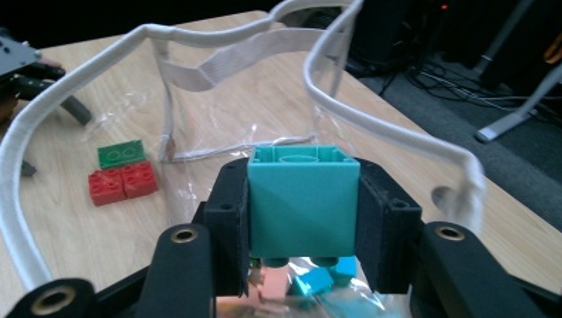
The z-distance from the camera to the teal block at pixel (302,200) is 9.0 cm.
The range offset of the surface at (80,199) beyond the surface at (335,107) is 14.7 cm.
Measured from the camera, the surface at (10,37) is 29.1 cm away.
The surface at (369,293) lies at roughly 29.9 cm from the camera.
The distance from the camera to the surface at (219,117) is 43.6 cm.
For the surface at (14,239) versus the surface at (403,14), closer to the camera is the surface at (14,239).
